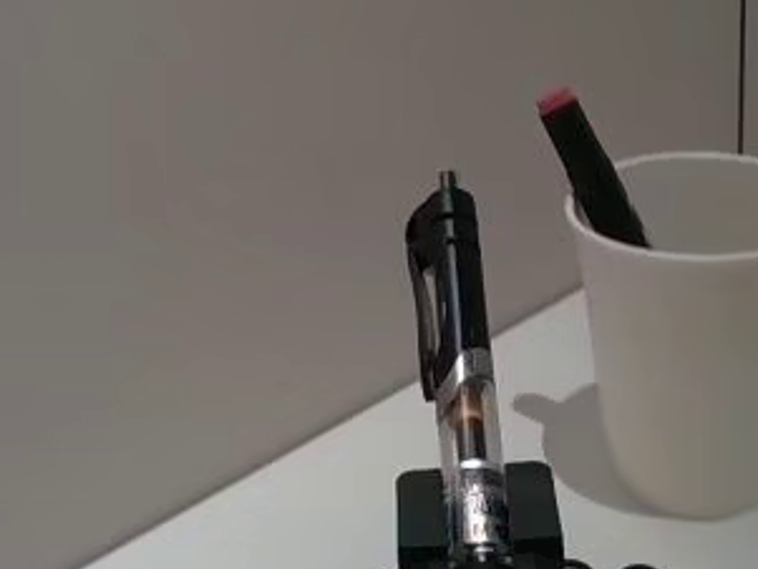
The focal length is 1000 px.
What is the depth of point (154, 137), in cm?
34.6
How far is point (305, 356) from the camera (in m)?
0.412
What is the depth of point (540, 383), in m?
0.445
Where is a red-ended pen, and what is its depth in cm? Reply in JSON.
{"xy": [598, 187], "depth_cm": 34.7}
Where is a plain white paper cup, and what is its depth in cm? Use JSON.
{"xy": [698, 318], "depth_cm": 31.3}
